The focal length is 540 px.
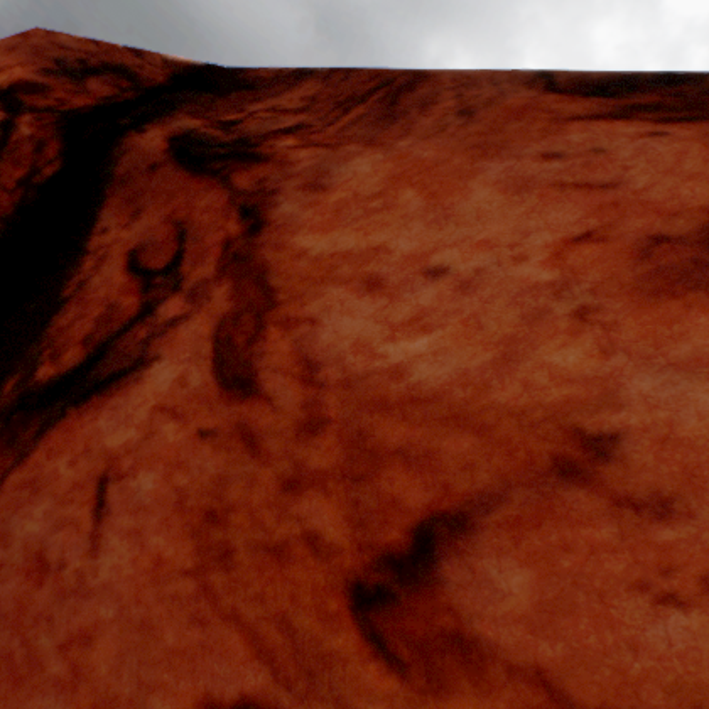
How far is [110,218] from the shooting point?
4.63 meters

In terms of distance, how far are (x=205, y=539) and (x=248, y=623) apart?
526 millimetres

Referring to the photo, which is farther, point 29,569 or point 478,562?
point 29,569

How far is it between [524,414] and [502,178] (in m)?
1.73

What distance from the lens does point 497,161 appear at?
3772 mm

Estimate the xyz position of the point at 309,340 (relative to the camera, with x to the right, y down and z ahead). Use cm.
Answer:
(-28, -9, 328)

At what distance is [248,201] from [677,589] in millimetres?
3462

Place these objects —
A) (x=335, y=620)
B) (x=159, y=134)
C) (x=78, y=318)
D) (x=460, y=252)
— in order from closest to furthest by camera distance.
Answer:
(x=335, y=620) < (x=460, y=252) < (x=78, y=318) < (x=159, y=134)

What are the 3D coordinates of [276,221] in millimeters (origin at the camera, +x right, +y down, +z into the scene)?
(-573, -947, 3861)

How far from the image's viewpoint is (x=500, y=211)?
138 inches

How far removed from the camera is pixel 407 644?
2364 millimetres

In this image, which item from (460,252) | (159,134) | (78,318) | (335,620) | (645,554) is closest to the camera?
(645,554)

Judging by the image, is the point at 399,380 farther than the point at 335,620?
Yes

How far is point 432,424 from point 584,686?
1239mm

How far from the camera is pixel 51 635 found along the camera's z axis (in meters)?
2.97

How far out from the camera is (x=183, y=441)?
10.7 ft

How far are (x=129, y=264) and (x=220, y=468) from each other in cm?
212

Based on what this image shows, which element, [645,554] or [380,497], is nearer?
[645,554]

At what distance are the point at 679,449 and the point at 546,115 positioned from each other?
2.58 m

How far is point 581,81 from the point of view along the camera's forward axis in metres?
4.24

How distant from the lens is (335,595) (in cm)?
256

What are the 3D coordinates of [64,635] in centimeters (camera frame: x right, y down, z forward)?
(-167, 162, 293)

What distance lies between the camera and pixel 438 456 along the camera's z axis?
2.71m
